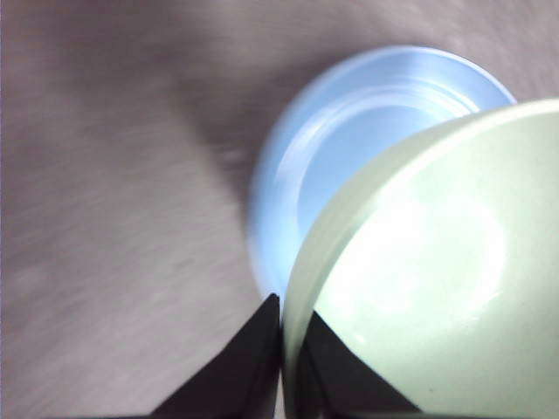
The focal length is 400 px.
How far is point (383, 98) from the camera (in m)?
0.259
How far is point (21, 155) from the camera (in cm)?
21.3
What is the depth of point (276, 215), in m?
0.237
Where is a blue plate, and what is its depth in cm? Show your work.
Location: (383, 95)
Edge pixels: (248, 233), (455, 56)
Size in the image = sqrt((455 - 248)**2 + (233 - 56)**2) = 272 px
Physical size ~ 17.1 cm
Depth = focal length * physical size / size in the image = 400 * 17.1 / 272 = 25.1 cm
